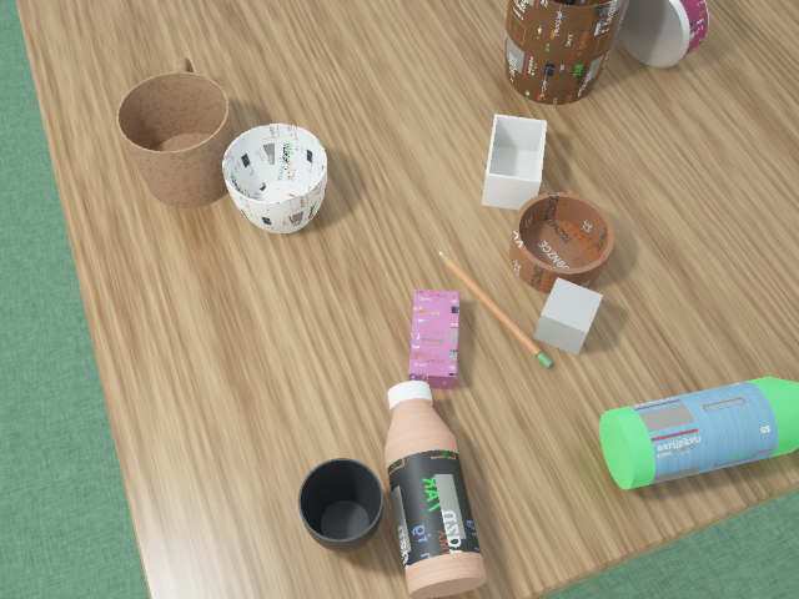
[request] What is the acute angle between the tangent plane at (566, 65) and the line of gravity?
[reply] 4 deg
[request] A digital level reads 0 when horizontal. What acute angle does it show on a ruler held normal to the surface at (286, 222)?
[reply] 14 deg
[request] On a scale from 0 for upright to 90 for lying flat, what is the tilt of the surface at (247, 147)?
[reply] 5 deg
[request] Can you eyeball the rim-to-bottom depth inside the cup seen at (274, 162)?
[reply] 55mm
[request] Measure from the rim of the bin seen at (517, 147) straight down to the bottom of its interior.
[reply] 37mm
